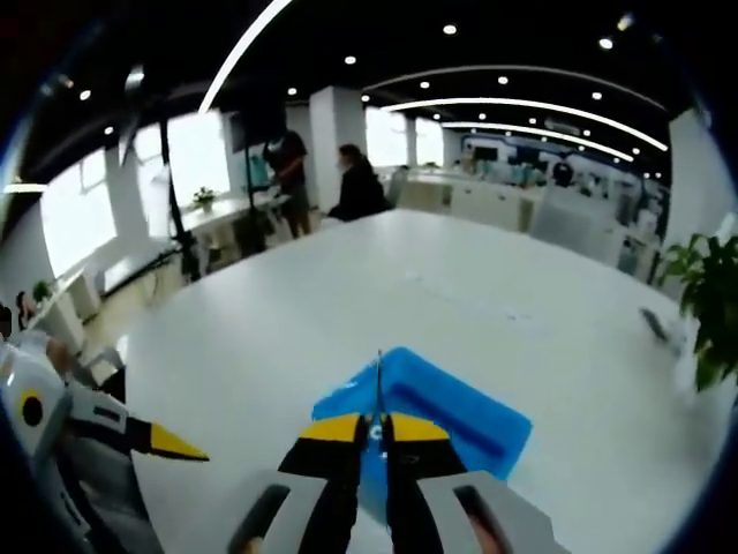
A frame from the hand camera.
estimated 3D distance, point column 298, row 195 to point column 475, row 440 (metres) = 2.5
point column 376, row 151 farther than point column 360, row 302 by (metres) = 3.6
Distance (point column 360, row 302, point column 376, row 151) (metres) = 4.5
